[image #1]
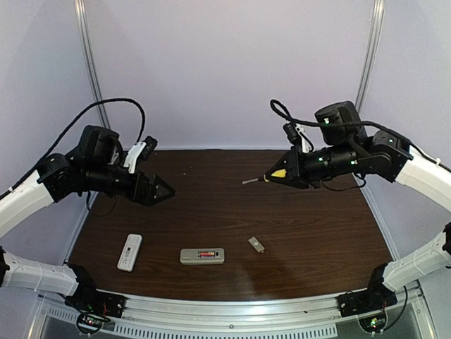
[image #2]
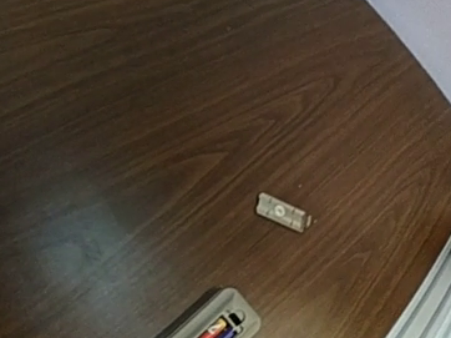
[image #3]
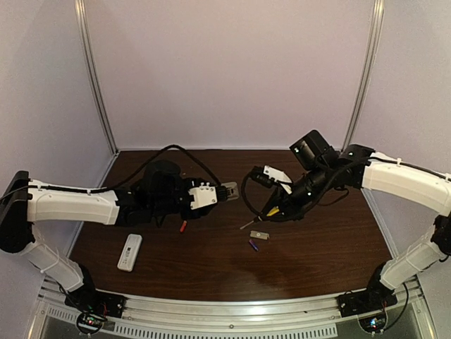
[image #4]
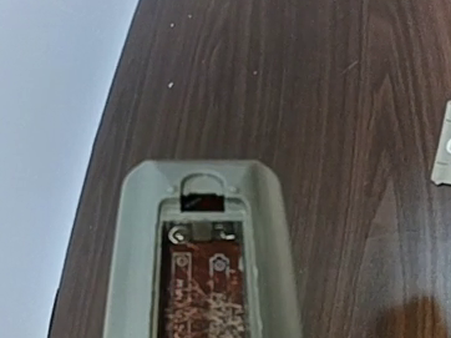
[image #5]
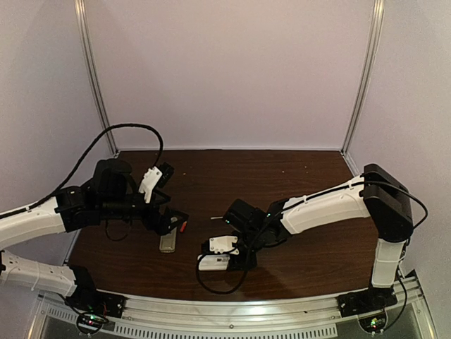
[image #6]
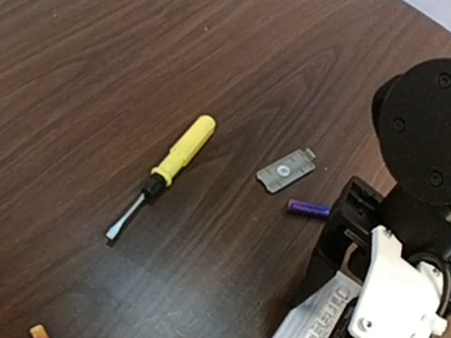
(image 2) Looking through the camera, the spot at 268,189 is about 44 cm away.
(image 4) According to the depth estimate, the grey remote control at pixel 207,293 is 10 cm from the camera.
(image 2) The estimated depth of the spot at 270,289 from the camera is 39 cm.
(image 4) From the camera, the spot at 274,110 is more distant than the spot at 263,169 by 23 cm.
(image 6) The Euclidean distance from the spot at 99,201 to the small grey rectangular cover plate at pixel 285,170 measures 17 cm.
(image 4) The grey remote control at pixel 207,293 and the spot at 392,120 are 22 cm apart.
